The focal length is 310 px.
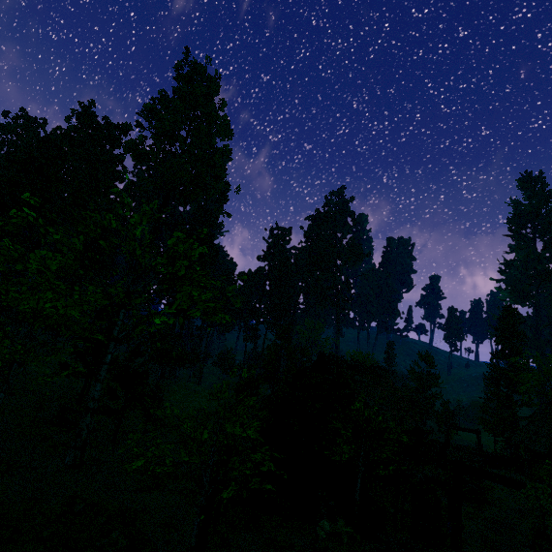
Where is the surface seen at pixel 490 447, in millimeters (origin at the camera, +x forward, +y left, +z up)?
(56285, -39001, -31259)

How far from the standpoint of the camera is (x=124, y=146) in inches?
1756

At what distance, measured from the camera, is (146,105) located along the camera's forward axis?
43579 mm

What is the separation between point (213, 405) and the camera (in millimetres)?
39121

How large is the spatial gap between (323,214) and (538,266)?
55.4m

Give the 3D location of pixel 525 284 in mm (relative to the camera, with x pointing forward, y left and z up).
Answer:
(77538, -62443, -2092)

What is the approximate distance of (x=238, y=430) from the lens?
7620 mm

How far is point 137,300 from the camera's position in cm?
1092

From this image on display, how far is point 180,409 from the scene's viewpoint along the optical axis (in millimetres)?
33186

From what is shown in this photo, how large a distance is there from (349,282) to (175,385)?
48534mm

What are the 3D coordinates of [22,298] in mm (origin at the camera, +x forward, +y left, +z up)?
(14996, 12246, -1107)

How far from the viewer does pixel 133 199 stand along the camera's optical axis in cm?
6802

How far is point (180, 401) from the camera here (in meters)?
37.3

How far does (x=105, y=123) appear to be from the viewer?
5068cm

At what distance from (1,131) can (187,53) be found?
34.3m
